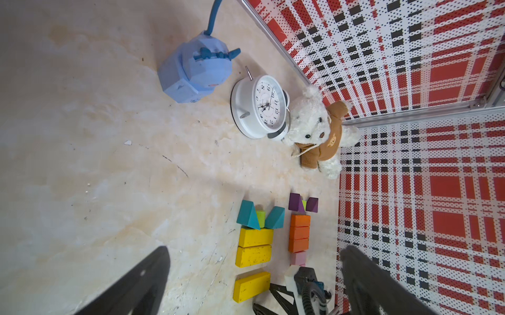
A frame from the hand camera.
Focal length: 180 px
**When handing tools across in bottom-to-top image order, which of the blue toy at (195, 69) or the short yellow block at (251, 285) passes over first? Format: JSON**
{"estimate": "the short yellow block"}

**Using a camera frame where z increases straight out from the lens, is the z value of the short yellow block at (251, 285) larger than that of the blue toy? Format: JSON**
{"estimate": "yes"}

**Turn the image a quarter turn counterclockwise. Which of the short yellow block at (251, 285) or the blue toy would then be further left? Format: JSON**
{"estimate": "the blue toy"}

